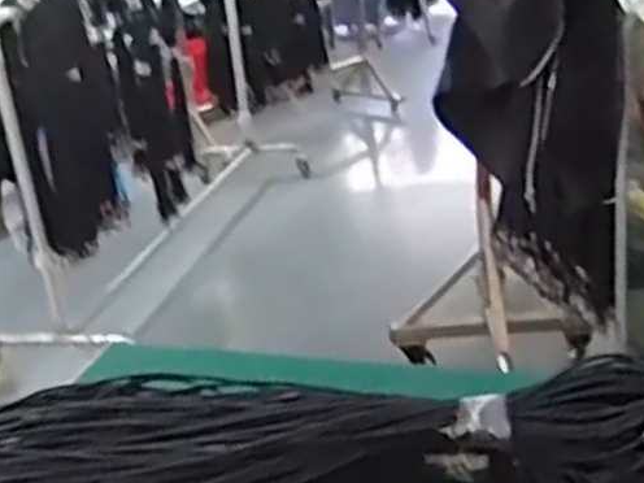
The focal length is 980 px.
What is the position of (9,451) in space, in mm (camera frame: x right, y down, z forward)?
(-276, 185, 860)

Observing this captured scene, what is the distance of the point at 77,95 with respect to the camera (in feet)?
7.926

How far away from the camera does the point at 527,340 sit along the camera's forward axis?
2.309 metres

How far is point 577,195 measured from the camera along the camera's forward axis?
124.8 centimetres

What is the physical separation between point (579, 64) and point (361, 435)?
57.2cm

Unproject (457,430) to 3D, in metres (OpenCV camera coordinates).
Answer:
(0.105, 0.147, 0.777)

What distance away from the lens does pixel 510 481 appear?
2.533 ft

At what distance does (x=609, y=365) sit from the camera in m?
0.772

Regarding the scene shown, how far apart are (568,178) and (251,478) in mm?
638

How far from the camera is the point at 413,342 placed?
2408 millimetres

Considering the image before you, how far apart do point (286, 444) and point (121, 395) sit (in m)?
0.205

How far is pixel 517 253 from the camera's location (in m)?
2.106

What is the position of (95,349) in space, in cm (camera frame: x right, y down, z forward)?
(-58.9, 27.9, 252.1)

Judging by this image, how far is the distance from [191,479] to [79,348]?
1.793m

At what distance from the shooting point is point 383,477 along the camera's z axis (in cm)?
82.6

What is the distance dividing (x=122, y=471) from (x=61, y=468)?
55 millimetres

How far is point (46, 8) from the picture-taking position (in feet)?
7.557
